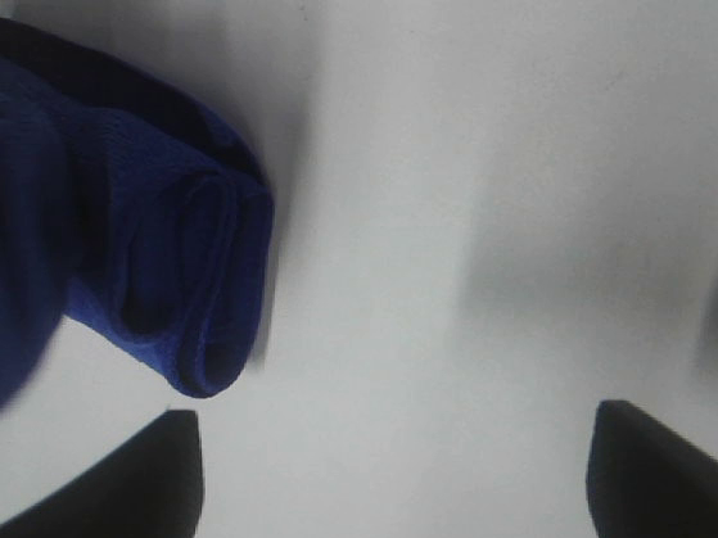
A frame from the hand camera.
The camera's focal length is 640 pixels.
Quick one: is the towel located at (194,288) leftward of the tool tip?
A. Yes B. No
A. Yes

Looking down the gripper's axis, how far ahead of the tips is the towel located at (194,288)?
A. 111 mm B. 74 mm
B. 74 mm

